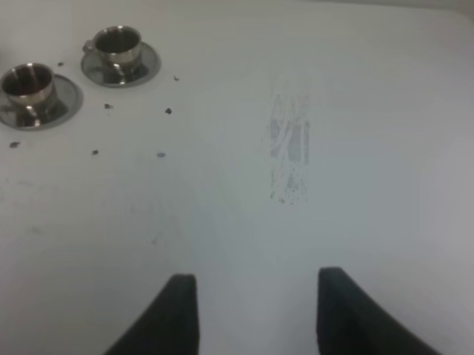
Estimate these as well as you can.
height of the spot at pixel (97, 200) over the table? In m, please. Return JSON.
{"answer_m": 0.000}
